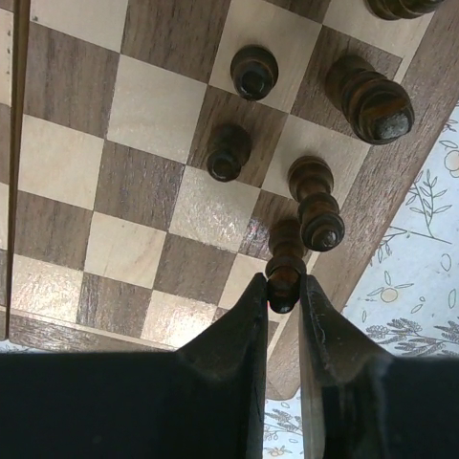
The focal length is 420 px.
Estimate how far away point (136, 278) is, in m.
0.18
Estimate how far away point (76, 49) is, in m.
0.13
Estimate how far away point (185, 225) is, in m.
0.17
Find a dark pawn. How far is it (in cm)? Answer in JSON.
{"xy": [254, 67], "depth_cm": 11.5}
